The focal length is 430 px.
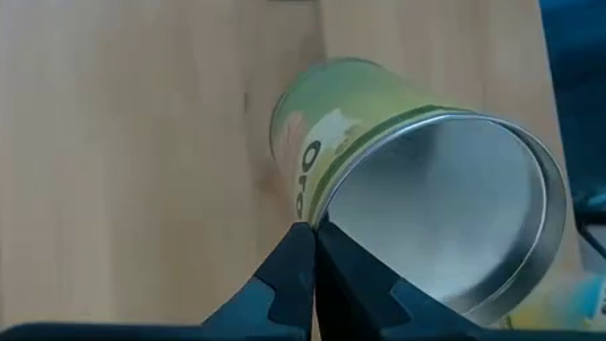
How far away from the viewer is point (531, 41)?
374 millimetres

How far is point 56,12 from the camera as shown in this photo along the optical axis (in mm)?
400

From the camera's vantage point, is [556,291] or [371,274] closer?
[371,274]

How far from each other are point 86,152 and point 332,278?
1.249 ft

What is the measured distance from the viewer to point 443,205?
5.40 inches

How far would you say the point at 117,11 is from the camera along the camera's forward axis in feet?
1.371

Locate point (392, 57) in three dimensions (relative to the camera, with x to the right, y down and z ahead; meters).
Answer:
(0.068, -0.087, 0.332)

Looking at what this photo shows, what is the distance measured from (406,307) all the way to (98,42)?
434mm

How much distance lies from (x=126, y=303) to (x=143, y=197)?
101 mm

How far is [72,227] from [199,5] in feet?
0.849

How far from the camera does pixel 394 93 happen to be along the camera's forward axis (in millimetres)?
127

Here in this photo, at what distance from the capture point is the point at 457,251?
0.453ft

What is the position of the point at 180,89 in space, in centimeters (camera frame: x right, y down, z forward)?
(-12.5, -8.3, 42.8)

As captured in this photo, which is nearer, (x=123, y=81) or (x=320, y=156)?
(x=320, y=156)

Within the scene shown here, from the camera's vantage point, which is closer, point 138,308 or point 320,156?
point 320,156

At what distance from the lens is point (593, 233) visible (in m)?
1.410

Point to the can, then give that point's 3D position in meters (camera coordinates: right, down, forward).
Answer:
(372, 122), at (0.018, -0.013, 0.115)

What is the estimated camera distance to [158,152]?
41.5cm
